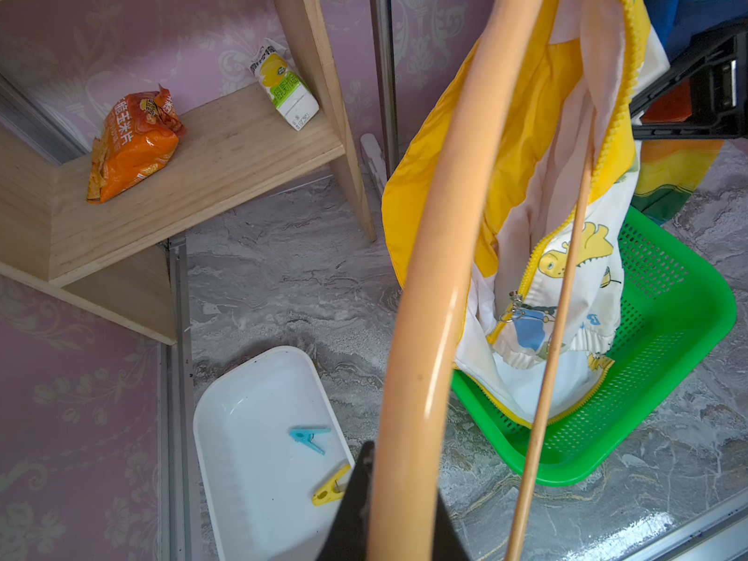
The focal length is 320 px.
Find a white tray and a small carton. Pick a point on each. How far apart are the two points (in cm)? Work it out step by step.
White tray: at (265, 474), depth: about 42.6 cm
Small carton: at (280, 82), depth: about 39.3 cm
Offset across the image: about 47.9 cm
Depth offset = 42.6 - 39.3 = 3.3 cm
Total distance = sqrt(offset across the image^2 + depth offset^2) = sqrt(47.9^2 + 3.3^2) = 48.0 cm
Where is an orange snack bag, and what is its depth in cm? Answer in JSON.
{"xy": [134, 148], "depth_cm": 37.3}
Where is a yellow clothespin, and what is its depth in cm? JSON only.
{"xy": [330, 492], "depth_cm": 40.2}
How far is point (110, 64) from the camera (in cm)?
44.6
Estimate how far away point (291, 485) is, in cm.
41.8
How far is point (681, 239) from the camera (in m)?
0.551
